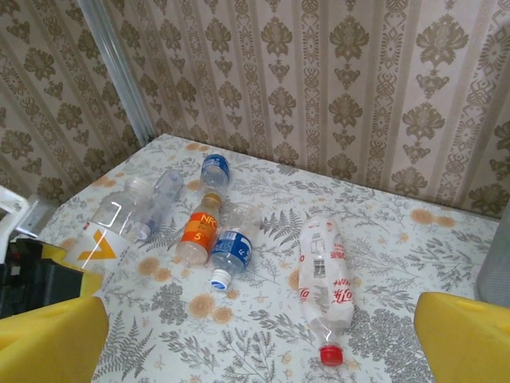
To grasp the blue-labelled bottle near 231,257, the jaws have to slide left.
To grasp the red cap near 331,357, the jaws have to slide right.
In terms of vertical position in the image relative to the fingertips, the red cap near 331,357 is further down.
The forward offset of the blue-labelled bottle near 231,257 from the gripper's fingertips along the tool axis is 35 centimeters.
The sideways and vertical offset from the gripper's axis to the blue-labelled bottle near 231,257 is 4 centimeters left and 25 centimeters down.
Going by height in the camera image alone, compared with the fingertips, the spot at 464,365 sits lower.
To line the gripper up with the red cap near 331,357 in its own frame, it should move 10 centimeters right and 29 centimeters down.
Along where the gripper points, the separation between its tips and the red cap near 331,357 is 20 centimeters.
